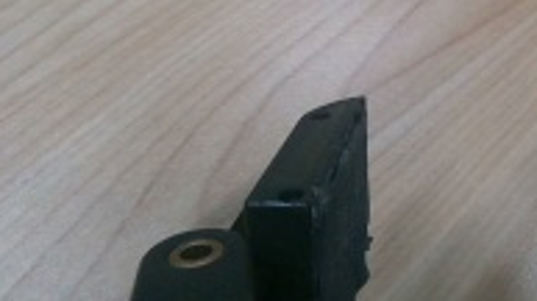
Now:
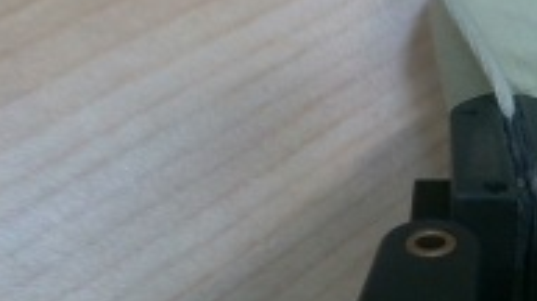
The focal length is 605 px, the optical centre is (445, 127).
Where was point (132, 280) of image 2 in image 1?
out of view
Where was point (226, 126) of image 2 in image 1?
out of view
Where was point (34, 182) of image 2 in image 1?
out of view
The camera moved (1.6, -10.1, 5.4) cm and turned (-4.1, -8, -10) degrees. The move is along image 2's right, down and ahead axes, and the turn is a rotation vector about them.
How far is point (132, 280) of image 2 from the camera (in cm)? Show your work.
In image 1: out of view, so can't triangulate
Estimated depth ≈ 9.8 cm
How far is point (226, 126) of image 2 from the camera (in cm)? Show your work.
In image 1: out of view, so can't triangulate
Estimated depth ≈ 11.1 cm
